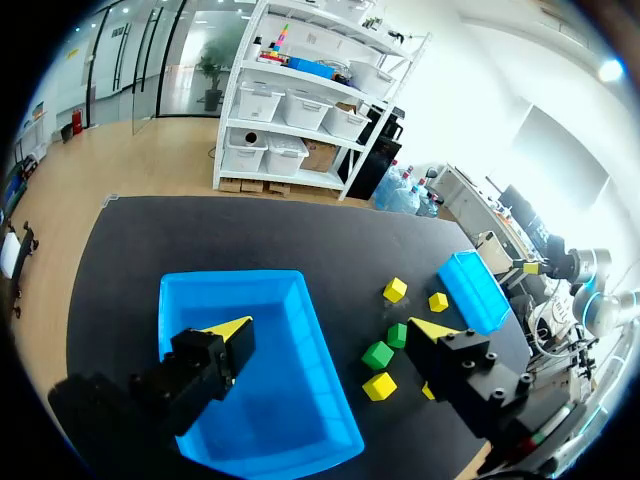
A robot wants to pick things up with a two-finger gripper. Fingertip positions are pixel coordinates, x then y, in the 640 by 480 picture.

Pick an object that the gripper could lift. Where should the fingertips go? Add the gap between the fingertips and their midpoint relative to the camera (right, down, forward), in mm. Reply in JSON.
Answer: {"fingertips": [[381, 284], [402, 299]], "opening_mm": 52, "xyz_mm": [119, 92, 382]}

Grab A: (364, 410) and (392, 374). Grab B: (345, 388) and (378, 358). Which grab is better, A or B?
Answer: A

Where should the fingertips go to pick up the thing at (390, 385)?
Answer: [[359, 368], [392, 404]]

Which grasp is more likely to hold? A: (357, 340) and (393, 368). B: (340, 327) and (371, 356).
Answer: A

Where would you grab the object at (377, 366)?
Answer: [[362, 346], [386, 368]]

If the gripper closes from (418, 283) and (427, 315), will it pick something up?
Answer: No

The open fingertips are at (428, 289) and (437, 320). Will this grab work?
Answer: Yes

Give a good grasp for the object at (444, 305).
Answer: [[427, 289], [445, 318]]

